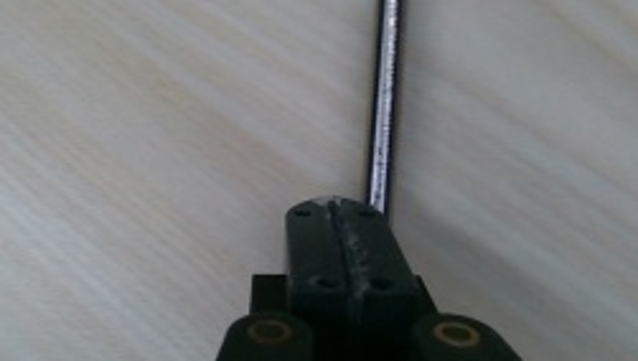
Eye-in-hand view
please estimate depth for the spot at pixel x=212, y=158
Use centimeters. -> That's 12.3 cm.
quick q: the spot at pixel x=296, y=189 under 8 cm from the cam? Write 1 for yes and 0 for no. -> 0
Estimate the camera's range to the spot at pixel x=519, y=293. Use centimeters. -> 11.9 cm.
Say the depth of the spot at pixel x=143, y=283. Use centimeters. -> About 11.9 cm from the camera.
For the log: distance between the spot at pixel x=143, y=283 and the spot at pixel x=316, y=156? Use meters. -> Just about 0.048 m.
